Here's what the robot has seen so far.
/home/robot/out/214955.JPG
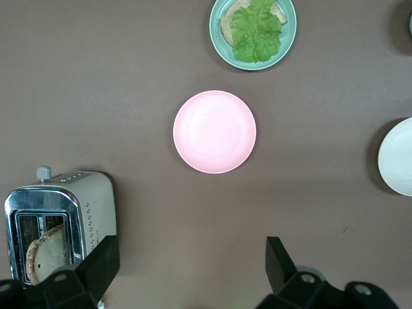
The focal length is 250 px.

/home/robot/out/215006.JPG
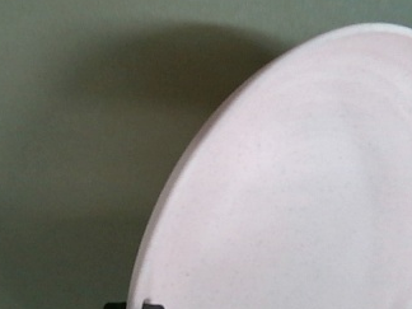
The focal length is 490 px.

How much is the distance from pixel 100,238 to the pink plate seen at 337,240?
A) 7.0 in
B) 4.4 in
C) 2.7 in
B
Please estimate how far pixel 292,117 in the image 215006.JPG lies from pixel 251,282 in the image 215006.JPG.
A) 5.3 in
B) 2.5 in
B
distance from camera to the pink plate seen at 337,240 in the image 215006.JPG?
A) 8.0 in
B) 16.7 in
A
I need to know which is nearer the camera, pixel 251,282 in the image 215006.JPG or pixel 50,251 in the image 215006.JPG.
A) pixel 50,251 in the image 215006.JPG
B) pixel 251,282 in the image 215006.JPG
B
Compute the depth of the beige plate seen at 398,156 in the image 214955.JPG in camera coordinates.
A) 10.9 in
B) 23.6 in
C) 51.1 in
B
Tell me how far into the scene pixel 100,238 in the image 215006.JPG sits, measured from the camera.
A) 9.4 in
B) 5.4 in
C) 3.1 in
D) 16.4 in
A
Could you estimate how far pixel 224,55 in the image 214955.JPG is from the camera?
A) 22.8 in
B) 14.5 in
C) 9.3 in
A
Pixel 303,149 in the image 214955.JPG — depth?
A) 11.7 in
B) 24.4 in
B
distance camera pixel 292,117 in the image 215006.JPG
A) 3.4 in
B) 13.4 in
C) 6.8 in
C
